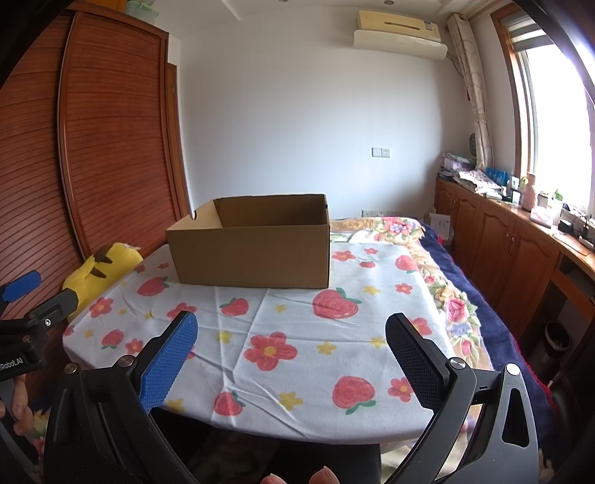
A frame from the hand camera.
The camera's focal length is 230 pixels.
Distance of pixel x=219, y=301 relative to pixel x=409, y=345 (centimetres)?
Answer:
35.7 centimetres
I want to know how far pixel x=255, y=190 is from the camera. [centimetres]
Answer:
219.5 centimetres
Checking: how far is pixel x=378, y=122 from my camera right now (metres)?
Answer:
1.731 metres
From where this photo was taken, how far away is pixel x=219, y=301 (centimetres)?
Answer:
38.4 centimetres
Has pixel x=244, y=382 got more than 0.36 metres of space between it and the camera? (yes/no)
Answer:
no
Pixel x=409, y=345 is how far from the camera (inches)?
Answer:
3.1 inches
